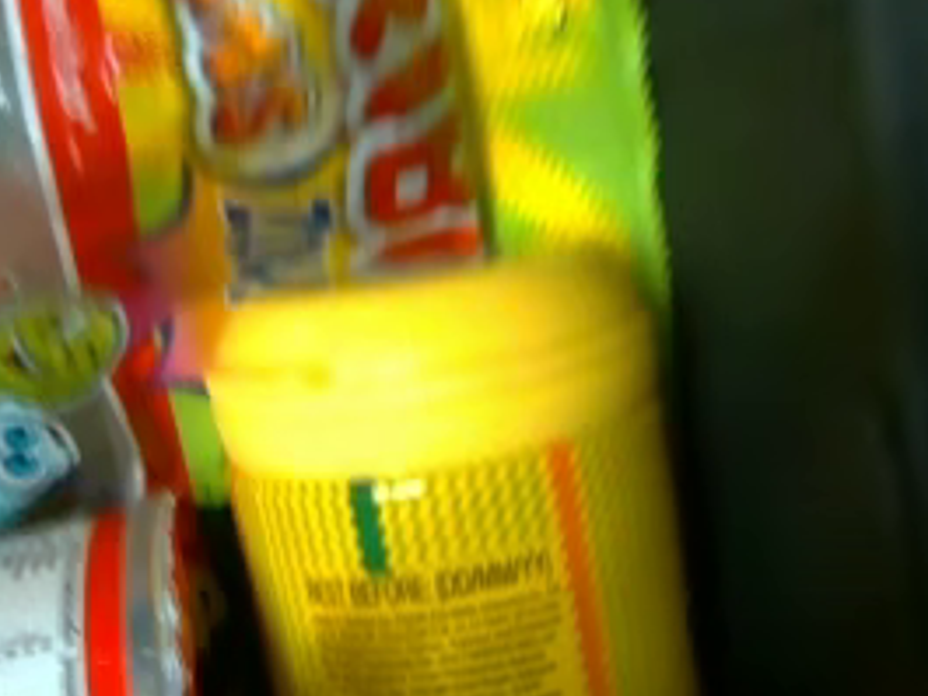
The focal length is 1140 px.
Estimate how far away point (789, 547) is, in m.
0.14
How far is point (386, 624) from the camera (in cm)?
12.6
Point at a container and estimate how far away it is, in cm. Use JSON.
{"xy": [435, 403], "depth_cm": 12.3}
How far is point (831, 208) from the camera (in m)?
0.12
